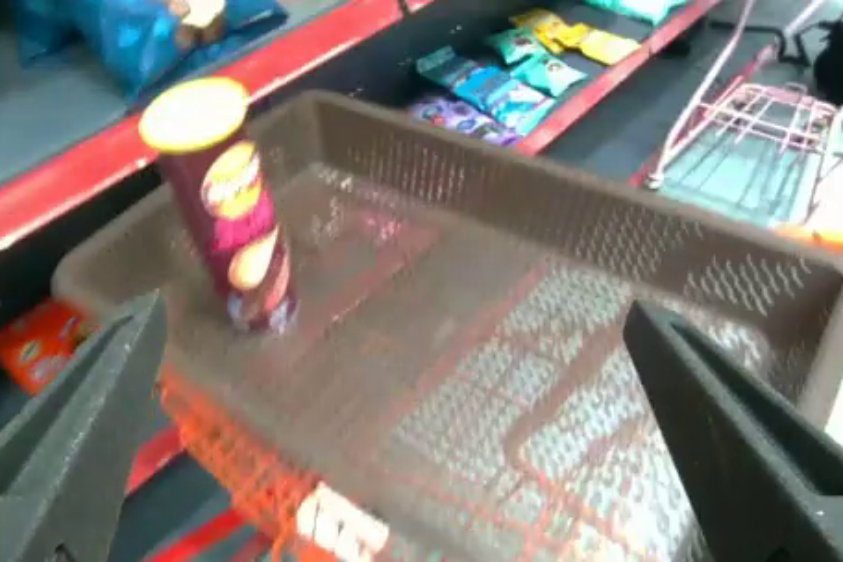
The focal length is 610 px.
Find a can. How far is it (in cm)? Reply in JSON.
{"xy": [195, 119], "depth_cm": 36.8}
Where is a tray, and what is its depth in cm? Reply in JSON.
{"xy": [444, 390], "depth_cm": 46.7}
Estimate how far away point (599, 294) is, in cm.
51.2
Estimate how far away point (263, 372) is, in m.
0.487
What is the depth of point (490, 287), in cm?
52.5
